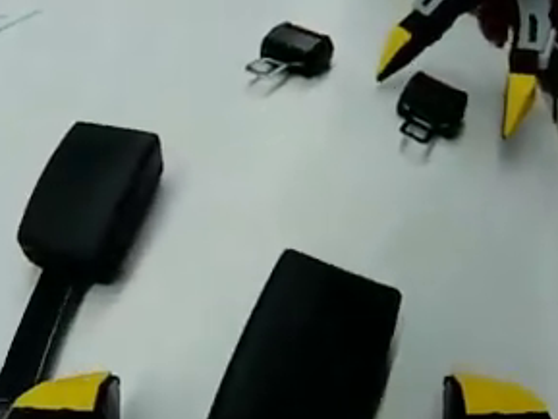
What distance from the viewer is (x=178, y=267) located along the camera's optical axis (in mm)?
175

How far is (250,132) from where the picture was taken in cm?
24.7

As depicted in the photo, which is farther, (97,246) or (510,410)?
(97,246)

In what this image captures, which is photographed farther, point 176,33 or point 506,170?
point 176,33

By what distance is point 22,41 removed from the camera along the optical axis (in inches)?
11.98

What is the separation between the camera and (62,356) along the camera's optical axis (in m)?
0.136

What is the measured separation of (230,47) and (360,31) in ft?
0.512

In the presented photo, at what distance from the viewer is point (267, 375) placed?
121mm

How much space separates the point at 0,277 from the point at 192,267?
9.1cm

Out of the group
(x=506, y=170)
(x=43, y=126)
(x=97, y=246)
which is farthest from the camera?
(x=506, y=170)

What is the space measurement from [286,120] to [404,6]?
37.3cm

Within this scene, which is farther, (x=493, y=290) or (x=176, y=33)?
(x=176, y=33)

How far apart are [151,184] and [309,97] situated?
0.477 ft

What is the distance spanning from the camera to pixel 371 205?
0.218 meters

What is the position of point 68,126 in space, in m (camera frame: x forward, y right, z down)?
(0.229, -0.133, -0.050)

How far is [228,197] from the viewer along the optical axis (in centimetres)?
20.7

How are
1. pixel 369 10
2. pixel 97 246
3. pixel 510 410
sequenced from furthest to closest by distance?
pixel 369 10, pixel 97 246, pixel 510 410

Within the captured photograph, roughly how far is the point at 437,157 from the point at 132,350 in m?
0.218

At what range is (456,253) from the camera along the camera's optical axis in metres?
0.201

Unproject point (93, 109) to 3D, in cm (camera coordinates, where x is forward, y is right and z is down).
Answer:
(24.4, -12.3, -6.5)

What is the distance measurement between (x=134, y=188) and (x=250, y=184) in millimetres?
66

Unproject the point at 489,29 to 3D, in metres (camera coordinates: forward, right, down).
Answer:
(0.303, 0.189, -0.157)

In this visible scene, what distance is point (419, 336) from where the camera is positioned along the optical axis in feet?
0.542
